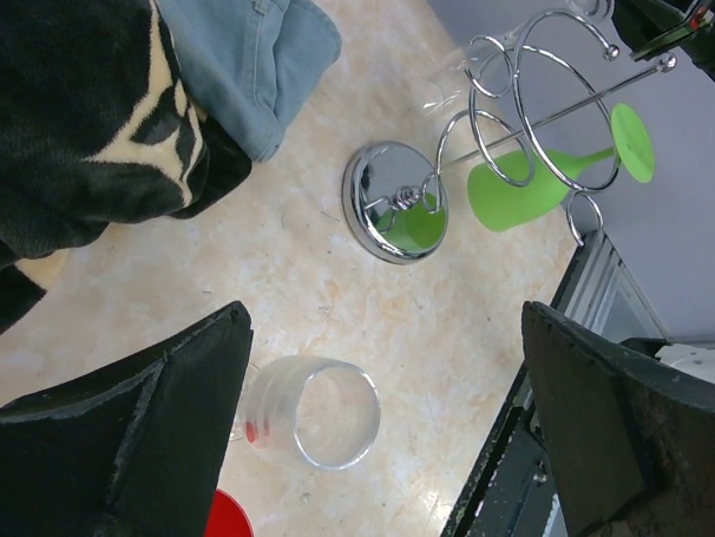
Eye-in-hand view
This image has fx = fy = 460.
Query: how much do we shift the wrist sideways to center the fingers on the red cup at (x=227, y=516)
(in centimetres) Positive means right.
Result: -8
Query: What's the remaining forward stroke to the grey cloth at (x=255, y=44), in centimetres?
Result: 34
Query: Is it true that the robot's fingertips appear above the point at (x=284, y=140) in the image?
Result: no
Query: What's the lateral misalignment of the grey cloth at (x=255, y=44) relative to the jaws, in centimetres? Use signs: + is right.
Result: -12
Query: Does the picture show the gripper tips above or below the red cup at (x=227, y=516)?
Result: above
